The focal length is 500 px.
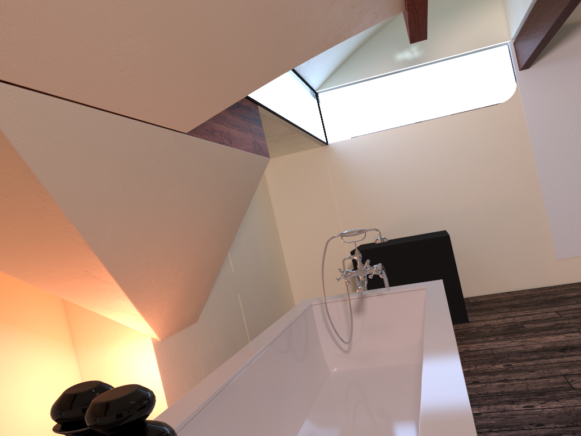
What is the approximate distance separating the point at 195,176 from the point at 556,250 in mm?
4172

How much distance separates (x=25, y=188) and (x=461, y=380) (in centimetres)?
133

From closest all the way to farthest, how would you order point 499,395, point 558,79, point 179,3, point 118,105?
point 179,3
point 118,105
point 499,395
point 558,79

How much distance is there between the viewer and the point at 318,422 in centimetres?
205

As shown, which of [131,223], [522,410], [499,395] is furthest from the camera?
[499,395]

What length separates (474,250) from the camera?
5.30 metres

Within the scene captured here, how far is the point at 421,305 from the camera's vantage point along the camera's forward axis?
2621 millimetres

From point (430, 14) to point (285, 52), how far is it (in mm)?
3835

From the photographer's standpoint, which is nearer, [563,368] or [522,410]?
[522,410]

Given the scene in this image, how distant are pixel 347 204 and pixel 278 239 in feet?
2.92

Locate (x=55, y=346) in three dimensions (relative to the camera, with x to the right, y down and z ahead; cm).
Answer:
(-139, 64, 298)

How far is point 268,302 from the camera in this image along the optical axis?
5.02 meters

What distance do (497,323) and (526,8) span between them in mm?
2695

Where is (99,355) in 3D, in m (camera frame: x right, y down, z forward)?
(-1.17, 0.71, 3.07)

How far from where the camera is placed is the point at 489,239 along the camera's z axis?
5.26 meters

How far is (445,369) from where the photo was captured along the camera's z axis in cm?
130

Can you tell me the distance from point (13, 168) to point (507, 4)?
16.5 ft

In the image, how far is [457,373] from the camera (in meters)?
1.25

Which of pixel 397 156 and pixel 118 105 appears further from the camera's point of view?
pixel 397 156

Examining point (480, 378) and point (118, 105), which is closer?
point (118, 105)

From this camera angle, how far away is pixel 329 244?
18.7 feet

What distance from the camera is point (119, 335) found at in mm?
3022

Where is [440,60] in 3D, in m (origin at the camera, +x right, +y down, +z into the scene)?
(1.58, -1.88, 5.31)
